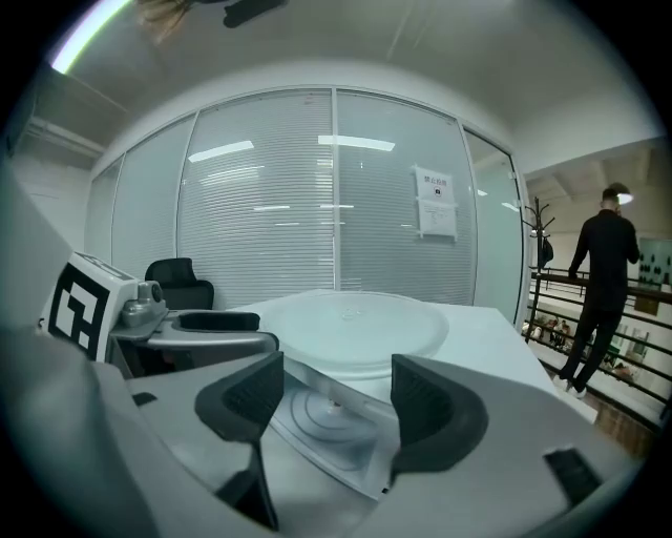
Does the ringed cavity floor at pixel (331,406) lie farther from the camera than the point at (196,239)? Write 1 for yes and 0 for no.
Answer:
0
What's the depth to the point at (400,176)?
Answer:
0.857m.
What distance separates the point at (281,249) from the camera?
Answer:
0.846m.
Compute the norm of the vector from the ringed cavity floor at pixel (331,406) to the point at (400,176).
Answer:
1.146m.
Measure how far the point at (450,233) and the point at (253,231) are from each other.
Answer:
1.240m.
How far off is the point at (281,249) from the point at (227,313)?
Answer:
0.722m.
